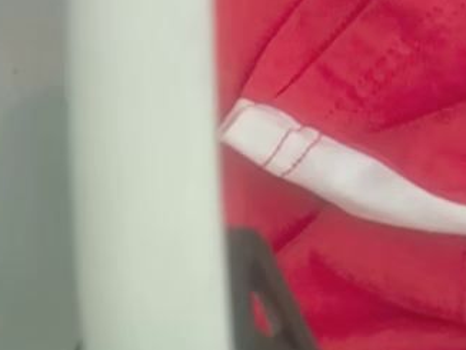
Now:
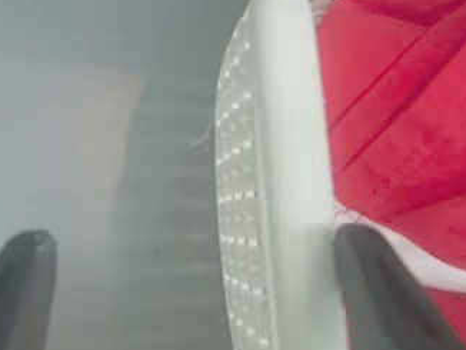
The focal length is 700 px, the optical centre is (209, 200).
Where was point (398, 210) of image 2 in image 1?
[369, 128]
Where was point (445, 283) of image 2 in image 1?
[432, 222]
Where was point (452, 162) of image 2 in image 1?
[440, 63]
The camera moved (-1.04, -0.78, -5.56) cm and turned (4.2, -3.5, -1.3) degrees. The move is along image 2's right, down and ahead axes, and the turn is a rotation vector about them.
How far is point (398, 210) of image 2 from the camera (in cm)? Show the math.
In image 1: (369, 128)
Lens distortion: small
With the camera's turn undone = (369, 128) rotated by (-4.2, 3.5, 1.3) degrees = (415, 183)
Shift in y = 183 − 210 = -27 px
Pixels from centre = 183 − 200 = -17 px
Depth = (focal length × move down − pixels from centre × move ahead) ÷ shift = (700 × (-0.78) − (-17) × (-5.56)) ÷ (-27) = (-546 − 94.52) ÷ (-27) = -640.52 ÷ (-27) = 23.7 cm
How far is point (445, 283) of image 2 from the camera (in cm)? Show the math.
In image 1: (432, 222)
Lens distortion: small
With the camera's turn undone = (432, 222) rotated by (-4.2, 3.5, 1.3) degrees = (480, 280)
Shift in x = 480 − 445 = 35 px
Pixels from centre = 480 − 209 = 271 px
Depth = (focal length × move right − pixels from centre × move ahead) ÷ shift = (700 × (-1.04) − 271 × (-5.56)) ÷ 35 = (-728 − (-1506.76)) ÷ 35 = 778.76 ÷ 35 = 22.3 cm
